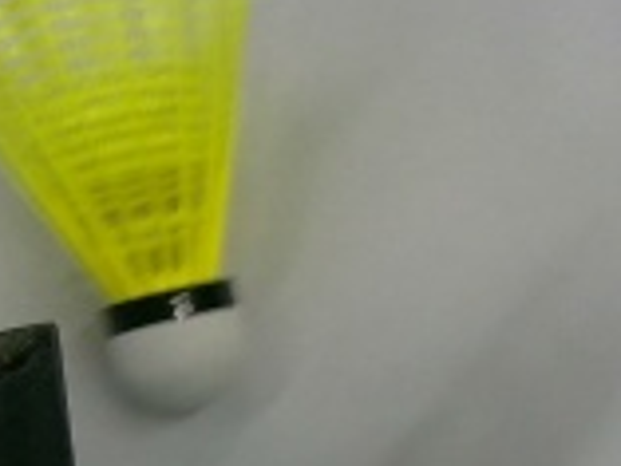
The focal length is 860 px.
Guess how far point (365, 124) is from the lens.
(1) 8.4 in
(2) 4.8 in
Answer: 1
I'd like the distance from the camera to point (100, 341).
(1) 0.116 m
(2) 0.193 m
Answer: 2
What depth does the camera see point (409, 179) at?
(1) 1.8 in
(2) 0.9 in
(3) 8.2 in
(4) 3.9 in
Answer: 3
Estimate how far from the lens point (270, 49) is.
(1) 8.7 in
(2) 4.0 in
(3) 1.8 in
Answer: 1
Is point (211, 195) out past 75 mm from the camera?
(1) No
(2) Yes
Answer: 2
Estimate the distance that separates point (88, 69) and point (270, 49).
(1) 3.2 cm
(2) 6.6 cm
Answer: 2
